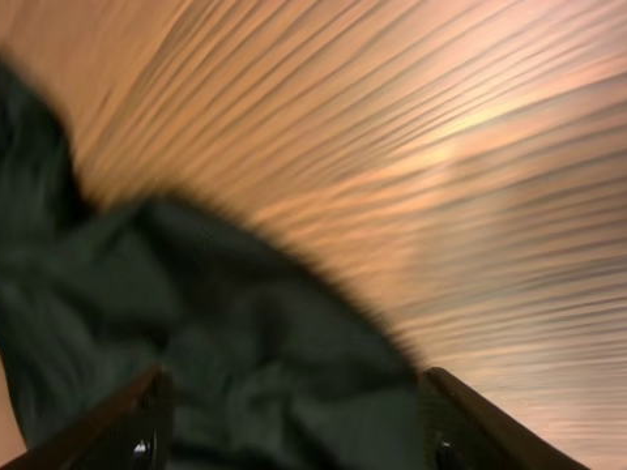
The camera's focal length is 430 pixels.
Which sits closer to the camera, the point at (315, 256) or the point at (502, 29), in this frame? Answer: point at (502, 29)
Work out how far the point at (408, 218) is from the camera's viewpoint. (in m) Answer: 0.206
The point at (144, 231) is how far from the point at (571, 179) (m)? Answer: 0.261
